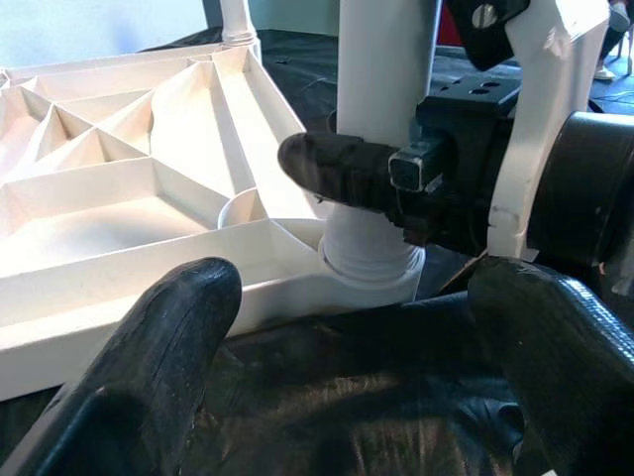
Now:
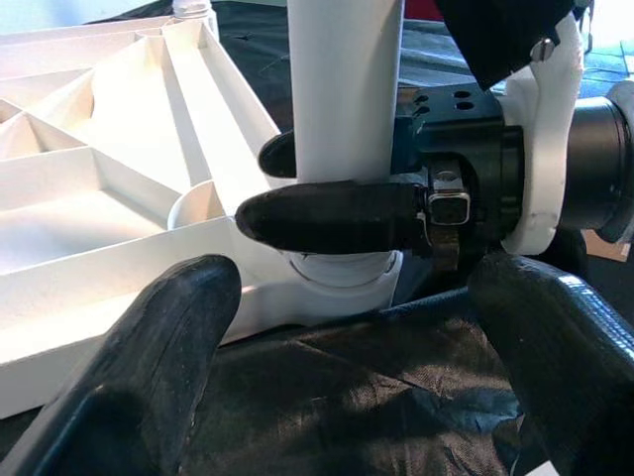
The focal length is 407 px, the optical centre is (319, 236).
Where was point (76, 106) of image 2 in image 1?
[136, 123]
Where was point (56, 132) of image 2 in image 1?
[121, 144]
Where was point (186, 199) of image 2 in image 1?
[233, 203]
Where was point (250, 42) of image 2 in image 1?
[289, 66]
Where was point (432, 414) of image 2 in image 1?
[444, 396]
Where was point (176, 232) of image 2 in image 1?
[224, 231]
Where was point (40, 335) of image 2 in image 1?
[107, 311]
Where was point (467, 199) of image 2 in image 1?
moved
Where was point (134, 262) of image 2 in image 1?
[186, 253]
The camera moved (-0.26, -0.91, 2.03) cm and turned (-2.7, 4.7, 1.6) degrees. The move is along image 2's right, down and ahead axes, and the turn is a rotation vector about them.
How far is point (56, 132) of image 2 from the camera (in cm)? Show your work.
Same point in image 1: (121, 144)
Lens distortion: small
Without the rotation = (121, 144) rotated by (2.7, -4.7, -1.6) degrees = (72, 125)
Parallax in x = 72 - 56 = 16 px
Pixels from centre = 72 - 319 = -247 px
Depth = (focal length * move right - pixels from centre * move ahead) / parallax = (407 * (-0.26) - (-247) * 2.03) / 16 = (-105.82 - (-501.41)) / 16 = 395.59 / 16 = 24.7 cm
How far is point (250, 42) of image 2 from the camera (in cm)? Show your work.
Same point in image 1: (289, 66)
Lens distortion: small
Without the rotation = (289, 66) rotated by (2.7, -4.7, -1.6) degrees = (249, 43)
Parallax in x = 249 - 250 = -1 px, too small to triangulate
Depth by eye ≈ 46.1 cm
